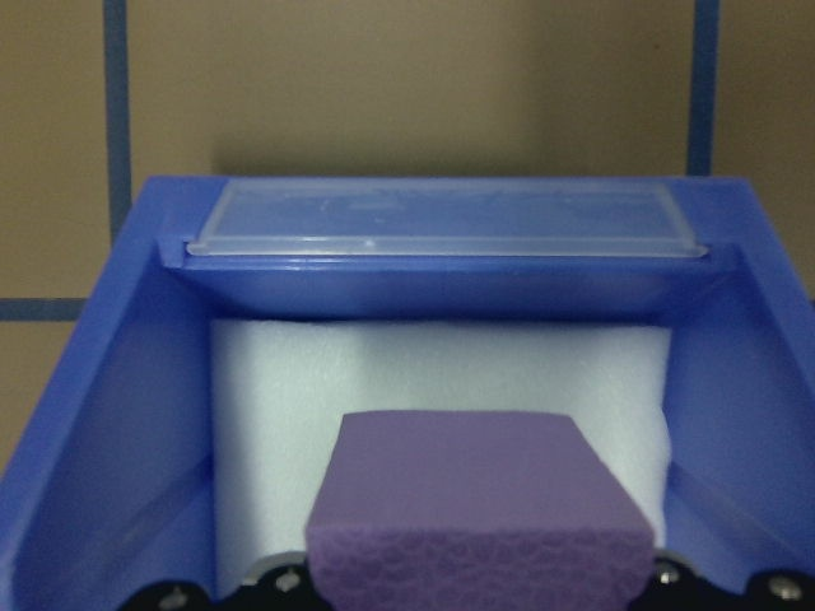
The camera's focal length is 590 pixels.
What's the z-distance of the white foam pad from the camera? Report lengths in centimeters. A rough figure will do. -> Estimated at 24 cm.
